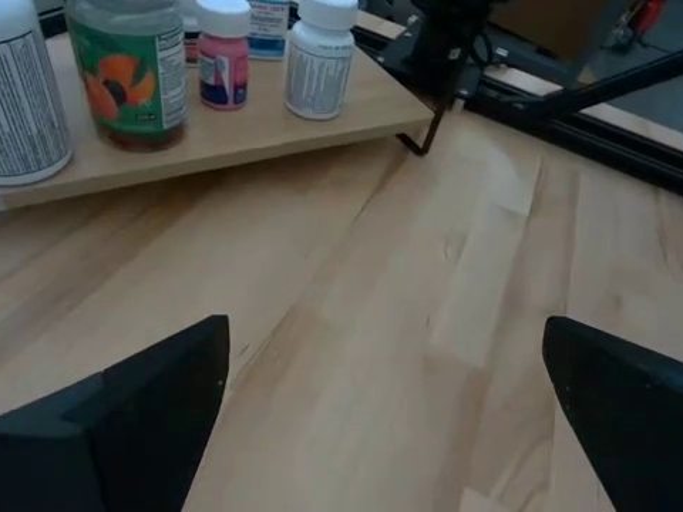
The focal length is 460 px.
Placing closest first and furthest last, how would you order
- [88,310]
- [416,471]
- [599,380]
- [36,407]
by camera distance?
[36,407]
[599,380]
[416,471]
[88,310]

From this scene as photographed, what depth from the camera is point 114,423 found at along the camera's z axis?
6.2cm

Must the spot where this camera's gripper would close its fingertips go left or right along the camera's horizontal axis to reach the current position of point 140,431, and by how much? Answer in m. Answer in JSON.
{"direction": "left", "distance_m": 0.043}

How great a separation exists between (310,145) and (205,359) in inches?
12.25

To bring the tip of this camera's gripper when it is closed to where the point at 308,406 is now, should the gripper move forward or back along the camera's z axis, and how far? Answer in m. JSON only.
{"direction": "forward", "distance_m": 0.160}

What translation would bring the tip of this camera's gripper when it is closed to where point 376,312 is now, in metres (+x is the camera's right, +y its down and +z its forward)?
(0.012, 0.020, 0.217)

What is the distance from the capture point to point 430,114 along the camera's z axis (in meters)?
0.440

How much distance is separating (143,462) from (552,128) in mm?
578

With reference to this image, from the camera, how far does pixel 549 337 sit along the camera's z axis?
10.4 centimetres

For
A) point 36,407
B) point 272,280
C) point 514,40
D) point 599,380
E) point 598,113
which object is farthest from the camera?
point 514,40

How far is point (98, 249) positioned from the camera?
316 mm

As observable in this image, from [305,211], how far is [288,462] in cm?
20.1

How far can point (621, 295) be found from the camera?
39.0 cm

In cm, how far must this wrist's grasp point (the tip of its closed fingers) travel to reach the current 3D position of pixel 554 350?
3.6

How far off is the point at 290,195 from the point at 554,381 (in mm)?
314

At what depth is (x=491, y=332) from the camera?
0.334 meters

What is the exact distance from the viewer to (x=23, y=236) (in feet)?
1.017

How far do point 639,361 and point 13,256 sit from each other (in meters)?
0.343

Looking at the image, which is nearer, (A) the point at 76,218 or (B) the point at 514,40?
(A) the point at 76,218

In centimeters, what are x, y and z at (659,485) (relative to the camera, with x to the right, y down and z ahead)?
(5.1, 3.7, 7.2)

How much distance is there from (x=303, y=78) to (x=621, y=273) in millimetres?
328

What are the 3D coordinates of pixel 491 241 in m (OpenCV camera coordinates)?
(0.133, -0.013, 0.404)

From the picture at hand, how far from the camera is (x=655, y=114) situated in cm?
258.3

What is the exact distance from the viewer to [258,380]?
0.898 feet

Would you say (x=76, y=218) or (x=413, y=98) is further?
(x=413, y=98)

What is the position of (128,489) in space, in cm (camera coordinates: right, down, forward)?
(-3.0, 3.4, 6.6)

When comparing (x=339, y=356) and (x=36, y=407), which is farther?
(x=339, y=356)
